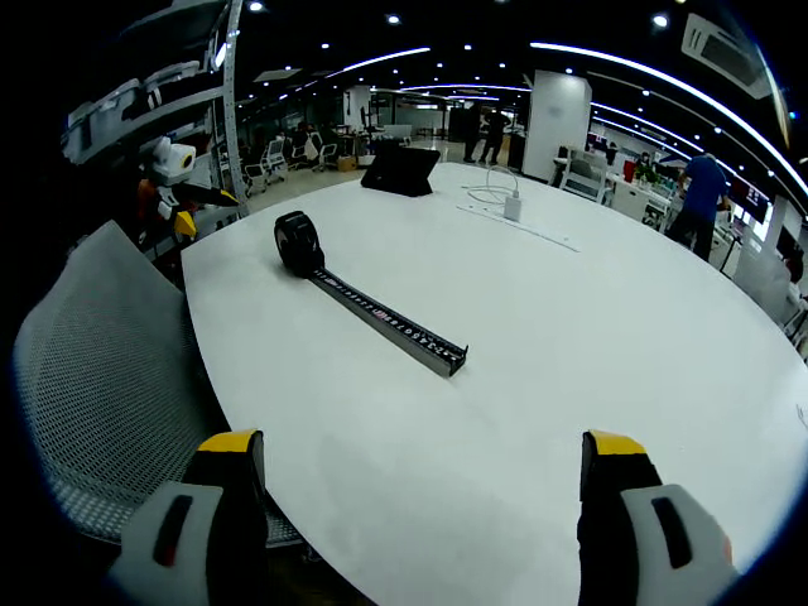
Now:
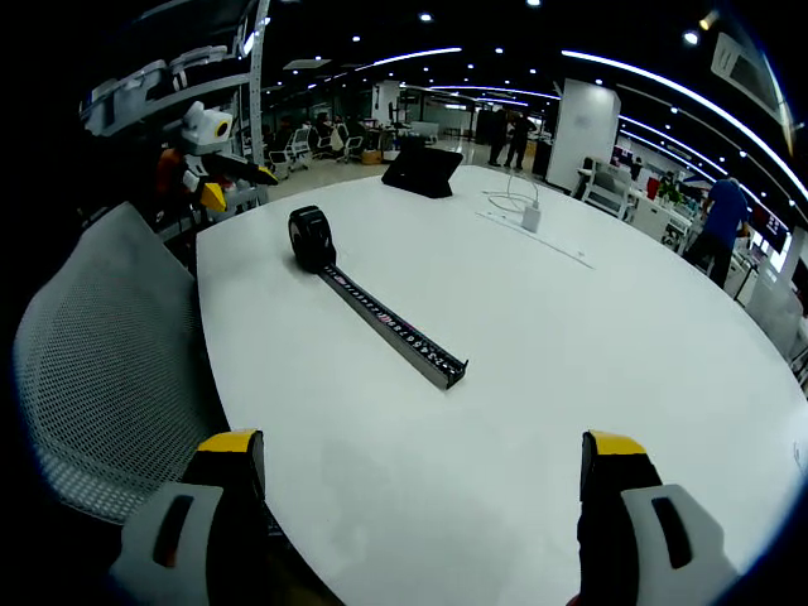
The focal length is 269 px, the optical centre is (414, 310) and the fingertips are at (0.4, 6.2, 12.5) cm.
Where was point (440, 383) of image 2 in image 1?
[442, 371]
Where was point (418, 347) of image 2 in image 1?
[417, 339]
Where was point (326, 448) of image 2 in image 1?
[324, 444]
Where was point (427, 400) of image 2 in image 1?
[429, 390]
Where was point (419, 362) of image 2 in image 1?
[419, 353]
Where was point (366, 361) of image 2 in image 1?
[366, 357]
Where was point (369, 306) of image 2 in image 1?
[363, 304]
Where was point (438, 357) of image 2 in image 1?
[438, 346]
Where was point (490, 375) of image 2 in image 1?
[490, 361]
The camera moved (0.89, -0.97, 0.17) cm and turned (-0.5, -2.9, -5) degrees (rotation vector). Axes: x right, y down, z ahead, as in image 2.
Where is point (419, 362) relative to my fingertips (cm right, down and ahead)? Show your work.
In image 1: (419, 353)
Lens distortion: small
Corrected for the turn = (419, 353) rotated by (0.5, 2.9, 5) degrees = (429, 352)
Parallax in x = 429 - 419 = 10 px
Pixels from centre = 429 - 414 = 15 px
Depth = (focal length * move right - pixels from centre * move ahead) / parallax = (269 * 0.89 - 15 * 0.17) / 10 = (239.41 - 2.55) / 10 = 236.86 / 10 = 23.7 cm
Right of the camera = (x - centre x) * depth / focal length = (419 - 414) * 23.7 / 269 = 0.4 cm
Down from the camera = (y - centre y) * depth / focal length = (362 - 310) * 23.7 / 269 = 4.6 cm
From the fingertips = (right, down, depth) - fingertips = (0.4, 4.6, 23.7) - (0.4, 6.2, 12.5) = (0.0, -1.6, 11.2) cm
Would closing now pinch that exact spot? no
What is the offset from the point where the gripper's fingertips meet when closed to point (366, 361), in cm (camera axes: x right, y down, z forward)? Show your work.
In image 1: (366, 357)
Lens distortion: small
Corrected for the turn = (366, 357) rotated by (0.5, 2.9, 5) degrees = (376, 350)
Parallax in y = 350 - 361 = -11 px
Pixels from centre = 350 - 310 = 40 px
Depth = (focal length * move down - pixels from centre * move ahead) / parallax = (269 * (-0.97) - 40 * 0.17) / (-11) = (-260.93 - 6.8) / (-11) = -267.73 / (-11) = 24.3 cm
Right of the camera ≈ -4.5 cm
Down from the camera ≈ 4.8 cm
From the fingertips = (right, down, depth) - fingertips = (-4.5, 4.8, 24.3) - (0.4, 6.2, 12.5) = (-4.9, -1.4, 11.8) cm
Would closing now pinch that exact spot? no
